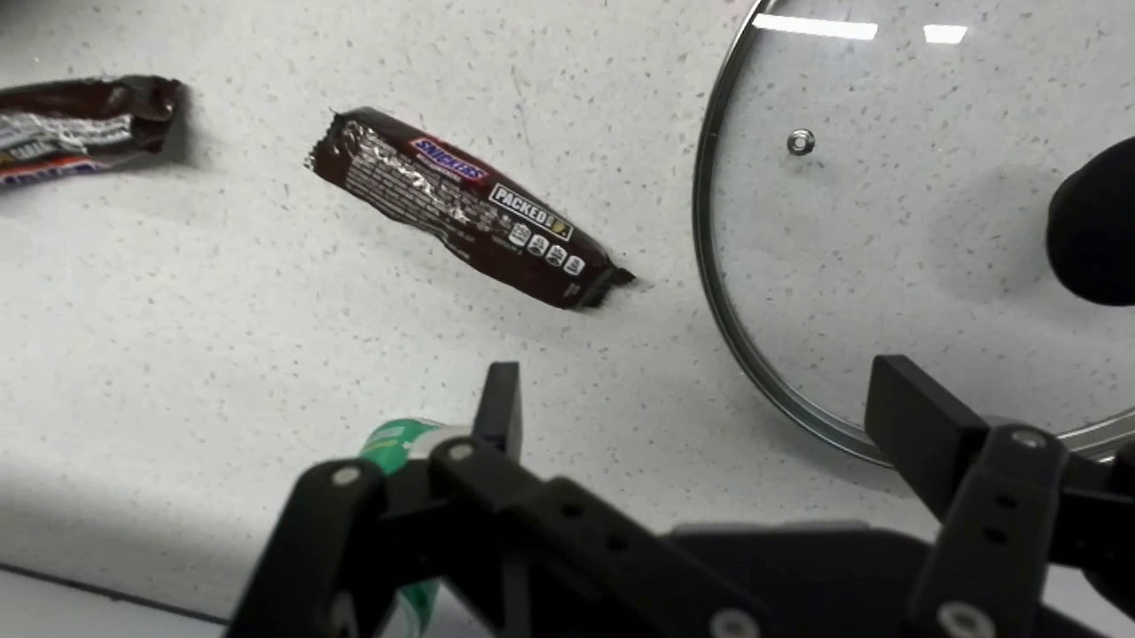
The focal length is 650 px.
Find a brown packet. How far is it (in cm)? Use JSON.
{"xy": [431, 187], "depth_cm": 25.6}
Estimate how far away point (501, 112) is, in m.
0.270
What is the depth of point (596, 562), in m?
0.079
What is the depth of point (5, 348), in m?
0.327
